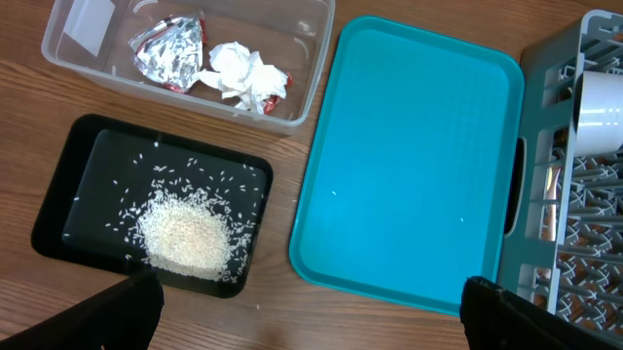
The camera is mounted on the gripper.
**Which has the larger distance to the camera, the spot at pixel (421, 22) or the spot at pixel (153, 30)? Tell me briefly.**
The spot at pixel (421, 22) is further away.

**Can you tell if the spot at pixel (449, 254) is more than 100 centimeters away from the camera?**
nope

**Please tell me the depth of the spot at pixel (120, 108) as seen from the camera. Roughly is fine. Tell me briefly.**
Somewhere near 46 centimeters.

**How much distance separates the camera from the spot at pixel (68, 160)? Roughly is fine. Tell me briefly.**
About 41 centimeters.

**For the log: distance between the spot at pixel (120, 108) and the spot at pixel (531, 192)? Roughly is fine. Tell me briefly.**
roughly 60 centimeters

